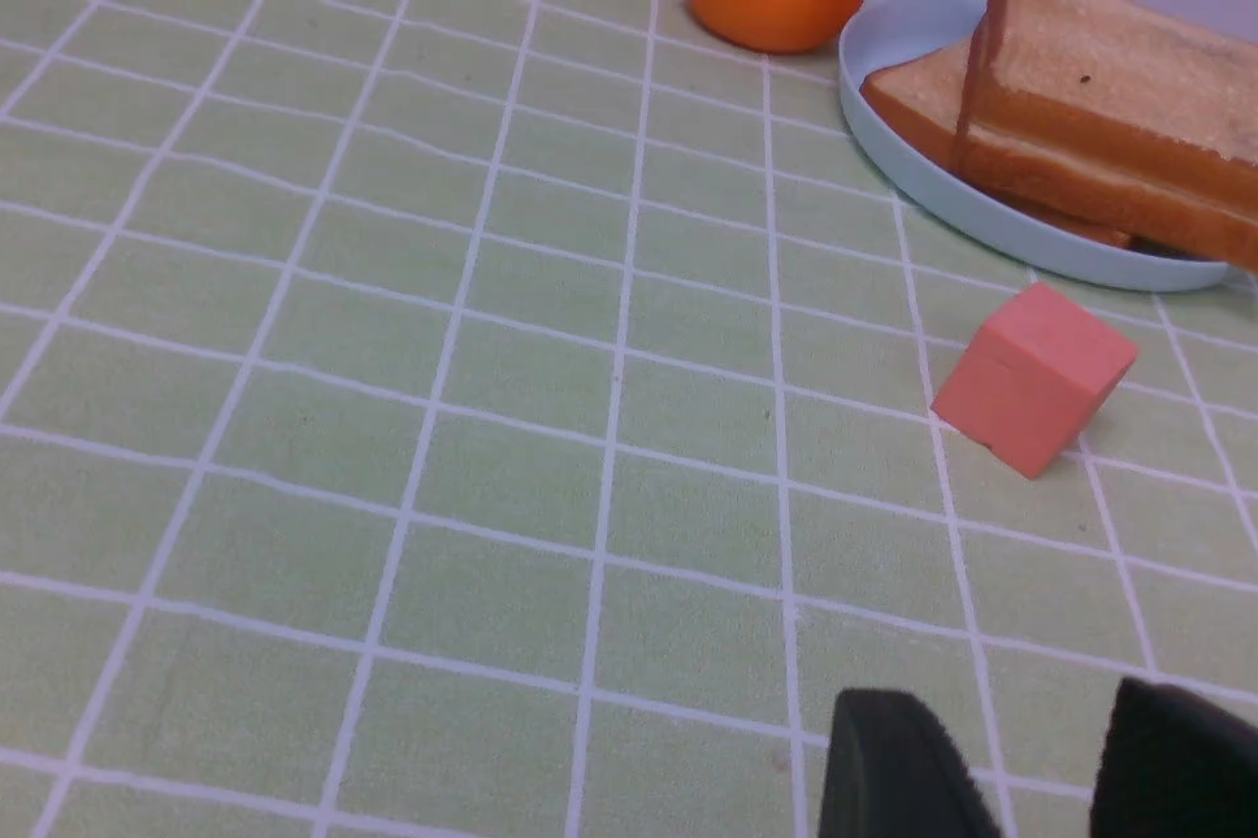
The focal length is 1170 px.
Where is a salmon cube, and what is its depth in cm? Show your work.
Position in the image: (1028, 378)
Endpoints: (984, 444), (1082, 308)
Apparent span = √((1082 − 984)² + (444 − 308)²) = 168 px
Actual span ≈ 4.5 cm
Distance from the camera = focal length × actual span ÷ apparent span = 1170 × 4.5 ÷ 168 = 31.3 cm
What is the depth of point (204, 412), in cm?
27.4
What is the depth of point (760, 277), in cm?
36.1
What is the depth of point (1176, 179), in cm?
38.2
